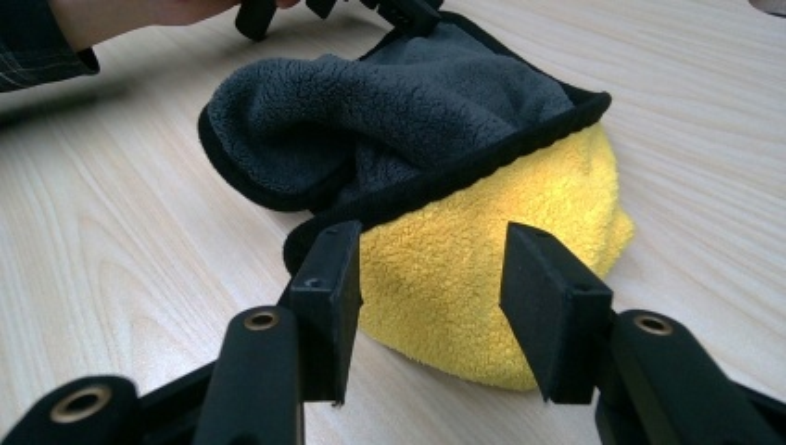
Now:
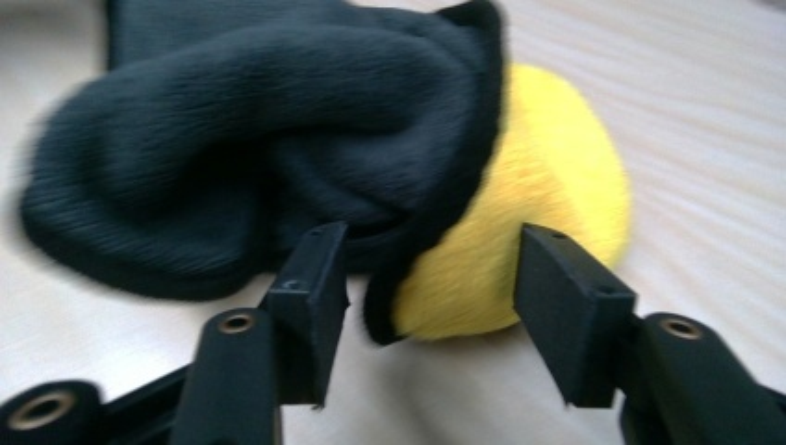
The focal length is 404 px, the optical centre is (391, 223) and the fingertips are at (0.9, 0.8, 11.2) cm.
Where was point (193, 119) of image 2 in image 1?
[295, 103]
